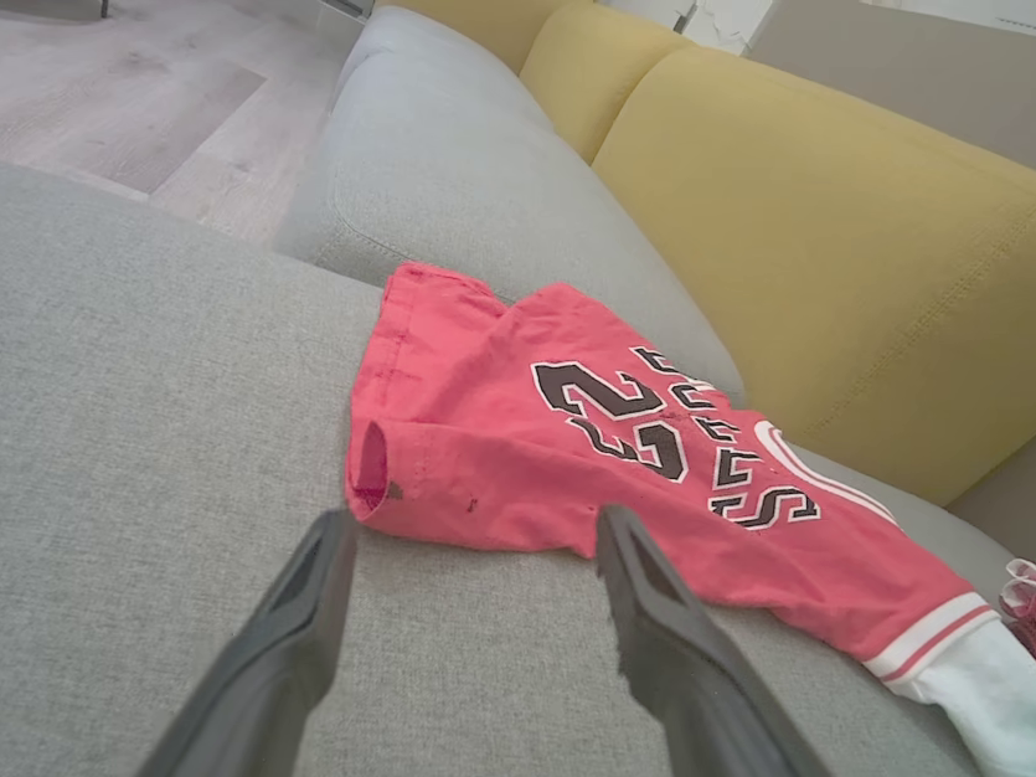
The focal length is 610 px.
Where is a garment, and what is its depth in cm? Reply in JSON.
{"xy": [529, 420], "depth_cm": 30.3}
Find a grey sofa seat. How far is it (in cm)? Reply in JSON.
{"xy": [16, 380], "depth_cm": 21.5}
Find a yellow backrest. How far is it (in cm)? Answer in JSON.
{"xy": [915, 287], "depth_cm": 62.5}
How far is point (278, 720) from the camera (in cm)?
7.1
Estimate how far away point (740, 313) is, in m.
0.824
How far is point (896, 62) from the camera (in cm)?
105.2
